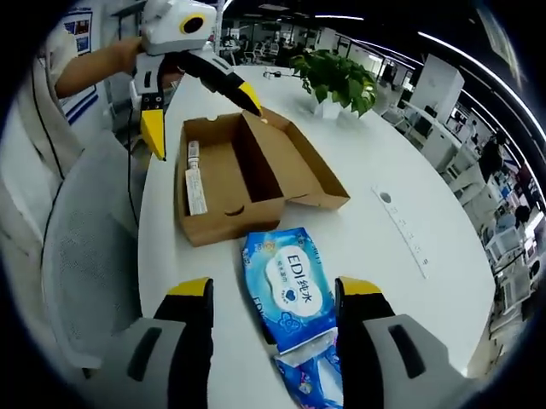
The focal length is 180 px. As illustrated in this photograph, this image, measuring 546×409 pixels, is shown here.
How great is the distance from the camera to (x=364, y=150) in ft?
1.861

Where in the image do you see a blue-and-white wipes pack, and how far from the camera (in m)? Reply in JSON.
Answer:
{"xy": [290, 285], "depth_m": 0.228}

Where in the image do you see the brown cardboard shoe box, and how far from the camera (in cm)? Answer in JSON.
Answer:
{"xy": [223, 223], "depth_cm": 25.1}

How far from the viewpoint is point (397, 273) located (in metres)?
0.295

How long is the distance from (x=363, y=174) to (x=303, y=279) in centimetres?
37.5

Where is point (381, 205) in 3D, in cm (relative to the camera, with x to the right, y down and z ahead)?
(28.1, 1.1, 40.8)

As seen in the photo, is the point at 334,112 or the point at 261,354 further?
the point at 334,112

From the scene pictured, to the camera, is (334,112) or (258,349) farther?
(334,112)

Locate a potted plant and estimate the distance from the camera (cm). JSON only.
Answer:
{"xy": [341, 77], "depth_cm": 49.6}

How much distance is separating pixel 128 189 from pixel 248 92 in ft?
1.084

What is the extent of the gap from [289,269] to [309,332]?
0.098m

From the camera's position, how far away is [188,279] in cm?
24.7

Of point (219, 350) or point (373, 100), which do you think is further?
point (373, 100)

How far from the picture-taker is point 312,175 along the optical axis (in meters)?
0.411

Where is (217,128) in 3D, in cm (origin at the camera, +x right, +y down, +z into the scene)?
(-14.4, -19.0, 42.2)

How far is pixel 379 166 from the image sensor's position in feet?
1.706

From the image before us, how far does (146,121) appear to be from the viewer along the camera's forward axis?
11.5cm

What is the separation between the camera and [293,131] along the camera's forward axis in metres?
0.484

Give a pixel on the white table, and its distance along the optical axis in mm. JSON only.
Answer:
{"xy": [388, 162], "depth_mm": 554}

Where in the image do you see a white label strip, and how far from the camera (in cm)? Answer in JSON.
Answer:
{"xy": [194, 177], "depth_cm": 29.4}

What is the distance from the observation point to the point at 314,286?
0.773 ft

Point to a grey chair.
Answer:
(85, 256)
